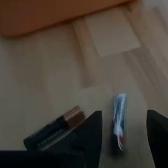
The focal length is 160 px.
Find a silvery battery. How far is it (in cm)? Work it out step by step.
Position in the image: (118, 122)
Edges: (117, 157), (119, 94)
Size in pixels = √((119 - 117)² + (157 - 94)²) = 63 px
True size ≈ 4.6 cm
Depth = focal length · true size / size in pixels = 160 · 4.6 / 63 = 11.7 cm
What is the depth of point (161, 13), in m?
0.173
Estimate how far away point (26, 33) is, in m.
0.157
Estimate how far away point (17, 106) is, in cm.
12.4
